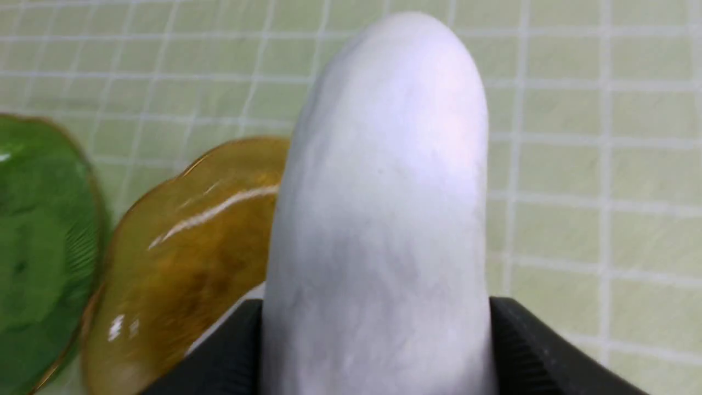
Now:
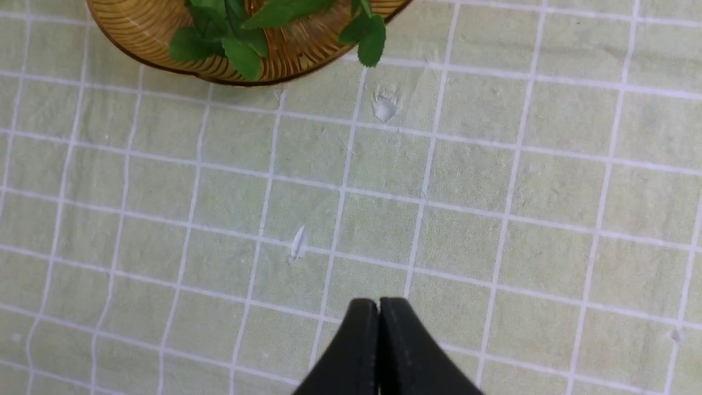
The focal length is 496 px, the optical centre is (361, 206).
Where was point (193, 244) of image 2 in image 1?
out of view
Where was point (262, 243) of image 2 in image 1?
out of view
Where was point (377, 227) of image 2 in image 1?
out of view
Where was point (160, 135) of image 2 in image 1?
out of view
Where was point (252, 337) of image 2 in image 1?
out of view
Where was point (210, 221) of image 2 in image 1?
out of view
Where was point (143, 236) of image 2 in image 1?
out of view
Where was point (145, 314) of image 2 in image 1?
out of view
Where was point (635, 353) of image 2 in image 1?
out of view
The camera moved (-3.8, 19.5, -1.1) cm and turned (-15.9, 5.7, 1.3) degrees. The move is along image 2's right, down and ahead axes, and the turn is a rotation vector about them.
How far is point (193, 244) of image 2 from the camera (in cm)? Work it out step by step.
Match in image 1: out of view, so can't triangulate
Depth by eye ~ 32.2 cm
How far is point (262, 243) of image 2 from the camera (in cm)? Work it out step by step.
Match in image 1: out of view, so can't triangulate
Depth by eye ~ 31.3 cm
